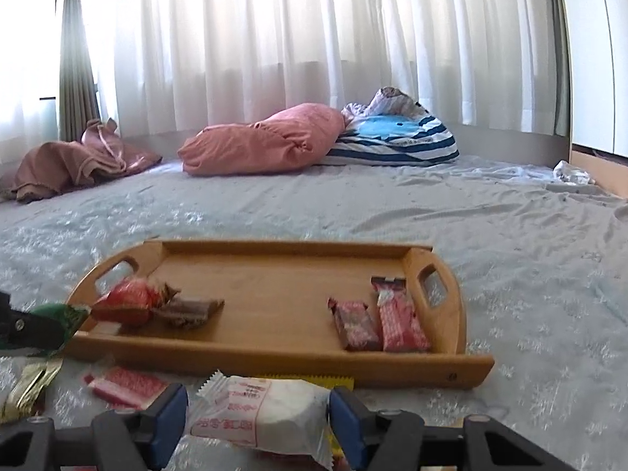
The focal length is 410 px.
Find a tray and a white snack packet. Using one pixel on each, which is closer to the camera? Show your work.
Tray: pixel (274, 324), depth ≈ 35.9 cm
White snack packet: pixel (253, 412), depth ≈ 13.4 cm
Comparison: 13.4 < 35.9
Answer: white snack packet
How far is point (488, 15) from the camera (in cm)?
124.3
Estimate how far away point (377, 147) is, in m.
1.283
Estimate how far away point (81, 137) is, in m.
1.704
